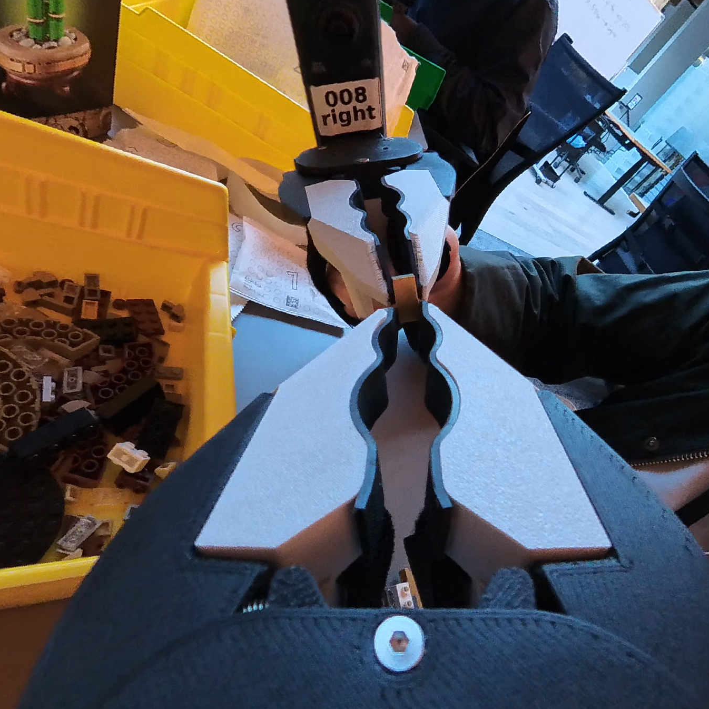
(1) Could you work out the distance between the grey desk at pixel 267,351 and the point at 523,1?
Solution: Approximately 94.1 cm.
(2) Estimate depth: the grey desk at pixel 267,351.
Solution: Approximately 34.8 cm.
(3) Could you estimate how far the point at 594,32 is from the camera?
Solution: Approximately 307.5 cm.
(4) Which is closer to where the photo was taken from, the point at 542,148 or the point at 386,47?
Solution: The point at 386,47.
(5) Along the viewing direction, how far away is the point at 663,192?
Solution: Approximately 157.5 cm.
